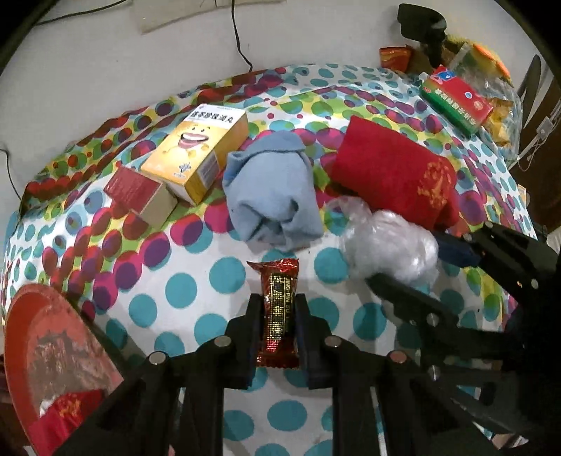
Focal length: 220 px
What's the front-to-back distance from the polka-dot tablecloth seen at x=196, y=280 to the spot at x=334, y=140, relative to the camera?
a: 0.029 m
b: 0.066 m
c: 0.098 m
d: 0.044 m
d
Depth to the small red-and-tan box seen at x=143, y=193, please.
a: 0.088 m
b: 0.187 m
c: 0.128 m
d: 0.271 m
c
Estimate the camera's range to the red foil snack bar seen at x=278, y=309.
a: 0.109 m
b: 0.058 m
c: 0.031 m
a
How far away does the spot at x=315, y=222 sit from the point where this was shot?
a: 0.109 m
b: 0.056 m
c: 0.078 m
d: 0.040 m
a
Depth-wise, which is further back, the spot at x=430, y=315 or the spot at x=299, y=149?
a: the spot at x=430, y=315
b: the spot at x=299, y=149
b
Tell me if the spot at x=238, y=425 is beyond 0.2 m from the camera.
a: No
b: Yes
a
